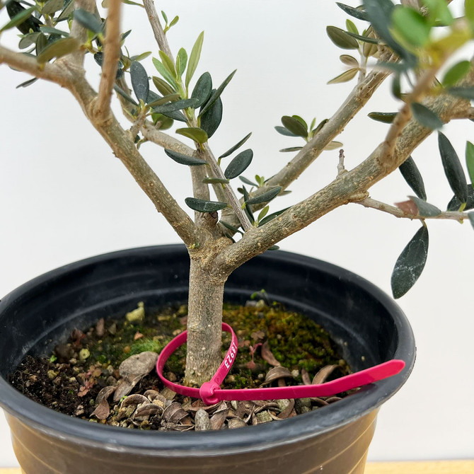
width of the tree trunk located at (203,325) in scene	0.7 in.
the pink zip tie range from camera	13.9 in.
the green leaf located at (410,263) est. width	0.5 in.
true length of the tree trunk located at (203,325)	2.6 in.
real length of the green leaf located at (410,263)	1.4 in.
